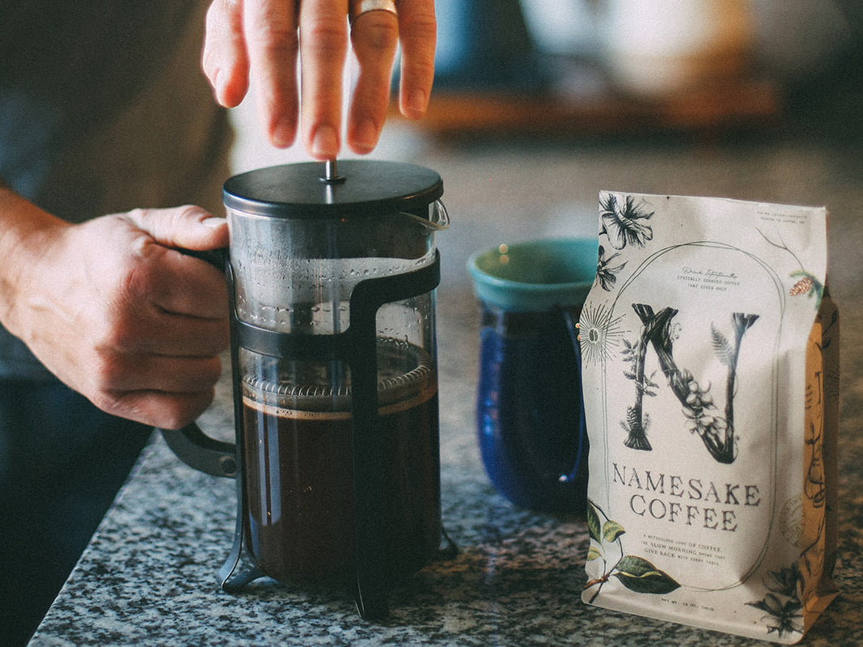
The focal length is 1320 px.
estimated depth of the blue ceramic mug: 0.666 m
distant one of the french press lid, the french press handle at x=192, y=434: The french press handle
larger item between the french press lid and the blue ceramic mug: The blue ceramic mug
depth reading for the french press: 0.598 m
